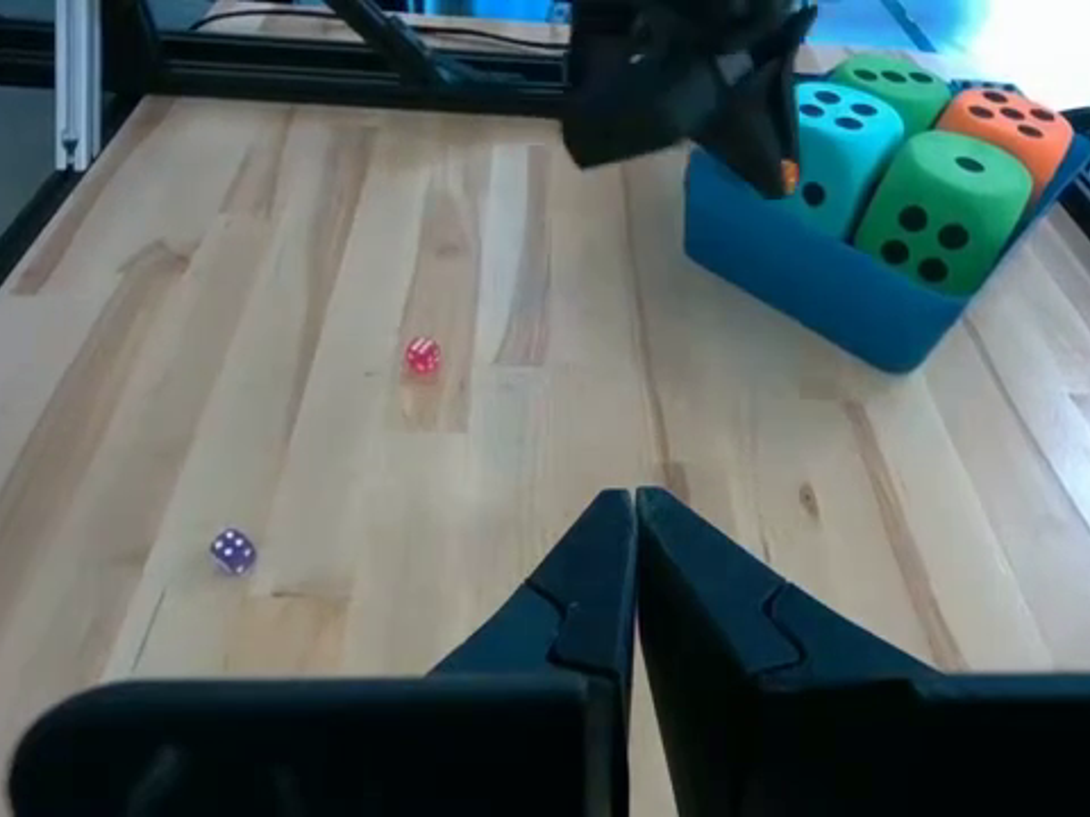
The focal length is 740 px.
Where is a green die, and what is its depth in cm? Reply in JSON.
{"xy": [948, 205], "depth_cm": 42.6}
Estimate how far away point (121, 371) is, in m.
0.386
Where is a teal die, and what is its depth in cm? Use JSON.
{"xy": [850, 128], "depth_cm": 46.1}
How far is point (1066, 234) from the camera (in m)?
0.552
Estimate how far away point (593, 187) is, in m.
0.541
